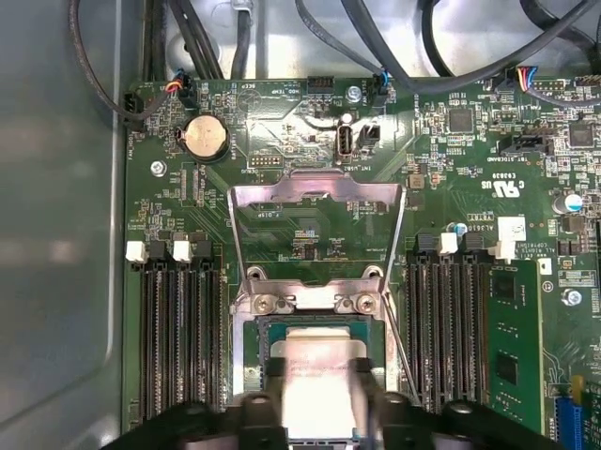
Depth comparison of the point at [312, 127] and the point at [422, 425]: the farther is the point at [312, 127].
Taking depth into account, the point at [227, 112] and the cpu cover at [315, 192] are 5.8 centimetres apart.
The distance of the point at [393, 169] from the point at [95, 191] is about 13.5 centimetres.
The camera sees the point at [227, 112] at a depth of 18.1 centimetres.
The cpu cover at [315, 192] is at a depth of 17.5 centimetres.
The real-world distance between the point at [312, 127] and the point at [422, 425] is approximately 13.3 centimetres.
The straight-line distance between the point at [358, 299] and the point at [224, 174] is 8.6 centimetres.
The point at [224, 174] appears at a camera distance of 17.9 centimetres.
